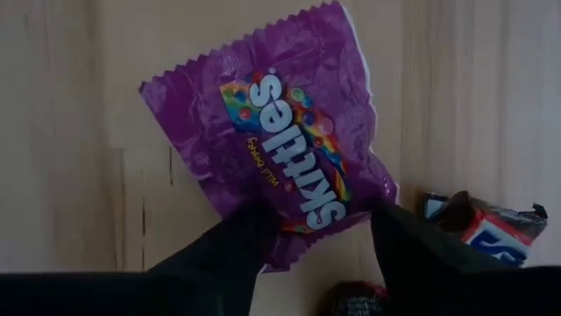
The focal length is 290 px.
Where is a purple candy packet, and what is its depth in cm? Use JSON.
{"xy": [261, 109], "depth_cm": 8.5}
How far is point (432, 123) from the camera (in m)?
0.117
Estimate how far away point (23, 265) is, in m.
0.094
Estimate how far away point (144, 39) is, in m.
0.096
